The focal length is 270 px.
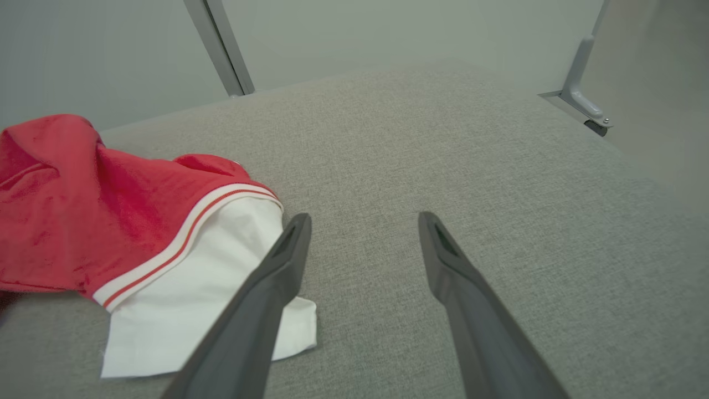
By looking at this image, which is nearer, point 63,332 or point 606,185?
point 63,332

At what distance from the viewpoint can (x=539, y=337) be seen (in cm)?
14.9

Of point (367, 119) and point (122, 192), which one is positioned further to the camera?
point (367, 119)

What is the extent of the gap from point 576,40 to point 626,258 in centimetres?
90.5

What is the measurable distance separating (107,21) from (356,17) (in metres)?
0.550

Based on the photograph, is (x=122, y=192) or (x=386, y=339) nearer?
(x=386, y=339)

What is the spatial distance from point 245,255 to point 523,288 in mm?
176

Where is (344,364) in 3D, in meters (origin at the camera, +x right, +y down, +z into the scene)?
(-0.005, 0.092, 0.151)

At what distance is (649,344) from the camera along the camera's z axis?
0.462 ft

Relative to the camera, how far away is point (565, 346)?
0.145 meters

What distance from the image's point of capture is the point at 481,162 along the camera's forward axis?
24.1 cm

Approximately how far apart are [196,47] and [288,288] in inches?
29.80

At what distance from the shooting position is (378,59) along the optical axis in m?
0.721

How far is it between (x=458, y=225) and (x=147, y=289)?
0.708 ft

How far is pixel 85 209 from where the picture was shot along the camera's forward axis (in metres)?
0.191

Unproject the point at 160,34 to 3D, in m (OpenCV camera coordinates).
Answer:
(-0.437, -0.374, 0.596)

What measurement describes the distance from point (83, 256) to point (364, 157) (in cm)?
22.4

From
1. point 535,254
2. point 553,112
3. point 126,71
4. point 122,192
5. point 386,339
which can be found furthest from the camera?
point 126,71

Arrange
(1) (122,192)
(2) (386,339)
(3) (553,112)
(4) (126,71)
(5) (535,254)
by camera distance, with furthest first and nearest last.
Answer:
(4) (126,71)
(3) (553,112)
(1) (122,192)
(5) (535,254)
(2) (386,339)

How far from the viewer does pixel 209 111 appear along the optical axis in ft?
1.232

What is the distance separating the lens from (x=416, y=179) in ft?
0.761

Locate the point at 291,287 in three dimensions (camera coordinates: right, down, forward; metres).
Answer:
(-0.019, 0.027, 0.083)

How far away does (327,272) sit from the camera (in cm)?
18.3
